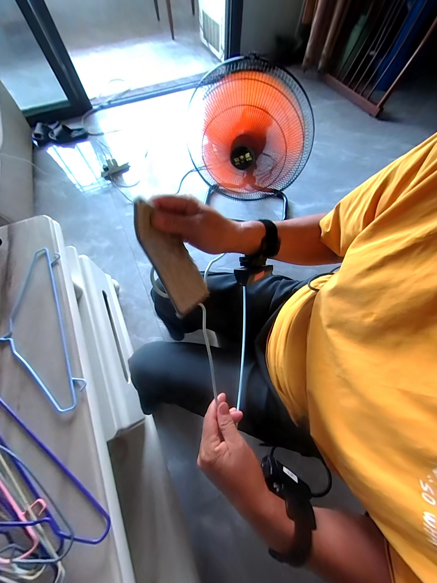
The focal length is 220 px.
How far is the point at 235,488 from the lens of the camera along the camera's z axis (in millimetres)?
252

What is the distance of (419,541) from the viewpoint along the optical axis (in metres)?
0.166

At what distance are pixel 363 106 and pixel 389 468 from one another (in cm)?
250.9

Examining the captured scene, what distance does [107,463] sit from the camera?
0.402m

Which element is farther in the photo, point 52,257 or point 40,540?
point 52,257

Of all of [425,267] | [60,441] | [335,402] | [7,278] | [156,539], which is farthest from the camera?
[156,539]

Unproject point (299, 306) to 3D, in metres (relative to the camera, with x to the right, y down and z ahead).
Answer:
(0.148, 0.027, 0.397)

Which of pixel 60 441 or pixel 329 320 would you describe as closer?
pixel 329 320

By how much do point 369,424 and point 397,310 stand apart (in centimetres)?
11.5

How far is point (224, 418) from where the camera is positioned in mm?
301

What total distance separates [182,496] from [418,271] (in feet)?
2.952

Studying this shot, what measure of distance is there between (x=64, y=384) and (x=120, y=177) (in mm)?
1402

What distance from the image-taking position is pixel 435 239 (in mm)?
183

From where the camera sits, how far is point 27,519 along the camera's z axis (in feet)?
1.092

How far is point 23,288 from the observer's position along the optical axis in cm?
52.4

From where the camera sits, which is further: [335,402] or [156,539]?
[156,539]

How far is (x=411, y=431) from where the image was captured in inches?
7.02

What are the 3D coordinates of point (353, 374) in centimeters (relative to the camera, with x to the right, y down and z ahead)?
(14.5, 9.0, 23.4)

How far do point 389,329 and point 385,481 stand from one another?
0.132m

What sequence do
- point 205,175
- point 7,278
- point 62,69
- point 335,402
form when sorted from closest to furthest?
point 335,402 → point 7,278 → point 205,175 → point 62,69

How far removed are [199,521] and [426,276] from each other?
0.914 meters

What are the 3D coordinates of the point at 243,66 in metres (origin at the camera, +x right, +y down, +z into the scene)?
(0.086, -0.784, 0.759)

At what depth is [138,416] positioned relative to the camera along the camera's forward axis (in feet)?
2.063
